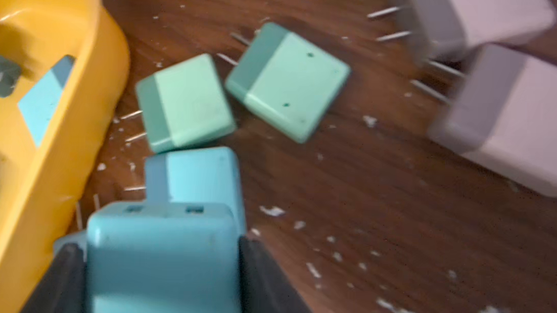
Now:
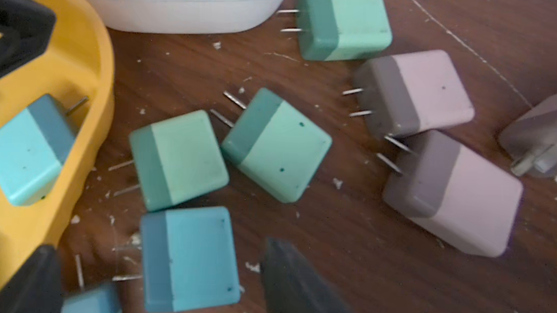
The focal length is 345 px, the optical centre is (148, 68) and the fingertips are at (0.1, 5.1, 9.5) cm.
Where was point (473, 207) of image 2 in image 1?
[545, 134]
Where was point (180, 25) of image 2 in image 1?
out of view
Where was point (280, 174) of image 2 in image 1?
[285, 109]
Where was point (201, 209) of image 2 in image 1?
[203, 150]
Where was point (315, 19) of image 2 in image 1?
out of view
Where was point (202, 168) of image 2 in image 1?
[202, 109]
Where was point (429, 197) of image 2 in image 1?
[475, 124]
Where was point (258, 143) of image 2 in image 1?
[260, 79]
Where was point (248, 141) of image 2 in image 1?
[249, 78]
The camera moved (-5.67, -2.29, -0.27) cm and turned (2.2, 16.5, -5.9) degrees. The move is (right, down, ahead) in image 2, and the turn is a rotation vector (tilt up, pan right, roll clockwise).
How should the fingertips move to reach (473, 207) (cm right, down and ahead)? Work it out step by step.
In image 1: (545, 134)
Lens distortion: small
With the camera's turn undone = (545, 134) rotated by (-2.2, -16.5, 5.9) degrees = (363, 159)
Parallax in x = 363 - 473 = -110 px
Pixels from centre = 363 - 148 = 215 px
Depth = (focal length * move right - pixels from centre * move ahead) / parallax = (345 * (-5.67) - 215 * (-0.27)) / (-110) = (-1956.15 - (-58.05)) / (-110) = -1898.1 / (-110) = 17.3 cm
Right of the camera: about 16.3 cm
Down from the camera: about 6.6 cm
From the fingertips = (right, down, depth) - fingertips = (16.3, 6.6, 17.3) - (0.1, 5.1, 9.5) = (16.2, 1.5, 7.8) cm
Is that point where the fingertips would close? no
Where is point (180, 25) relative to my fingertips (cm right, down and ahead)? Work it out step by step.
In image 1: out of view, so can't triangulate
Depth: about 21.8 cm
Right of the camera: about 2.0 cm
Down from the camera: about -2.5 cm
From the fingertips = (right, down, depth) - fingertips = (2.0, -2.5, 21.8) - (0.1, 5.1, 9.5) = (1.9, -7.6, 12.3) cm
Is that point where the fingertips would close? no
